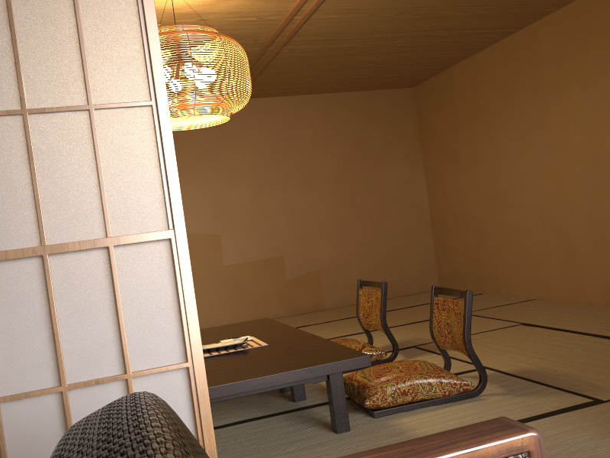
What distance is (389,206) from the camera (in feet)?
26.7

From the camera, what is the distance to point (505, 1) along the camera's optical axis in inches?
206

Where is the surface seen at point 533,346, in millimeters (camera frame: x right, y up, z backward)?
(1508, -773, -4409)

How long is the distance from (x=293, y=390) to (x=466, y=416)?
3.53ft

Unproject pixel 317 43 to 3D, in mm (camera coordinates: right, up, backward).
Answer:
(108, 1564, -5747)

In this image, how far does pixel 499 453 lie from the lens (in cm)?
126

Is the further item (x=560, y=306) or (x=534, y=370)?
(x=560, y=306)

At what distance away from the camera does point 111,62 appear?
2.11m

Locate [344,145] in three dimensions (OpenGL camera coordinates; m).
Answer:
(0.46, 0.98, -7.99)

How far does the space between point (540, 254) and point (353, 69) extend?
2.60 metres

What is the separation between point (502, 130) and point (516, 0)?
1628mm

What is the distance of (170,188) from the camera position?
1514 mm

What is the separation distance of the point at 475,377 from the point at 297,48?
328 cm

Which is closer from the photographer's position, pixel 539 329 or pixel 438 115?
pixel 539 329

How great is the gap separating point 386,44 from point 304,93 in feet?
6.16

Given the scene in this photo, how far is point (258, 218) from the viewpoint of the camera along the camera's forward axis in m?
7.65

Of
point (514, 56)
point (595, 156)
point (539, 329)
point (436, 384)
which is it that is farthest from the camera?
point (514, 56)

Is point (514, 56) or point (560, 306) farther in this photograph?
point (514, 56)

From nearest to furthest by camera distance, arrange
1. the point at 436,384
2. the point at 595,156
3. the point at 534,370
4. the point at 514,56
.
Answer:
the point at 436,384, the point at 534,370, the point at 595,156, the point at 514,56

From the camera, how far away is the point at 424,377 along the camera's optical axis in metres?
3.38

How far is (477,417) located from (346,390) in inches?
30.9

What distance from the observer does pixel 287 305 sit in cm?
771

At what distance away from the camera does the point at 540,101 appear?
19.7 ft
